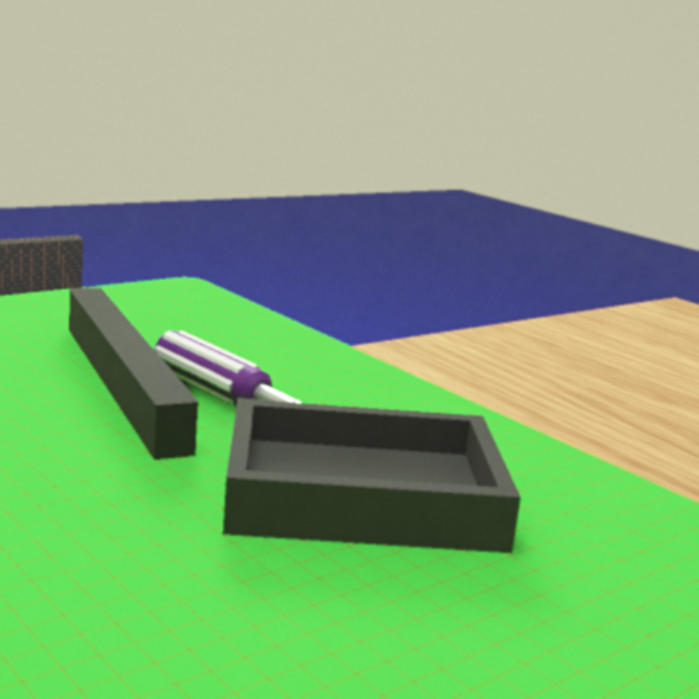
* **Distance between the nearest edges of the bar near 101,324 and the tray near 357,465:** 1.5 centimetres
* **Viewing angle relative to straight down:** 72 deg
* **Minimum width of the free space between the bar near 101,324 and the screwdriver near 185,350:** 0.9 centimetres
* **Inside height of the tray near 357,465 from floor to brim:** 1.5 centimetres
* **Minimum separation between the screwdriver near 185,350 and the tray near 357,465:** 1.3 centimetres
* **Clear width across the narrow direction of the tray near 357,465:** 6.2 centimetres
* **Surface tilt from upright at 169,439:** 0 deg
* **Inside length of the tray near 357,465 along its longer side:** 8.9 centimetres
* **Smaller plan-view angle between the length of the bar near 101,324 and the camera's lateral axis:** 64 deg
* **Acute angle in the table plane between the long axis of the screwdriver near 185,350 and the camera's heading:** 46 deg
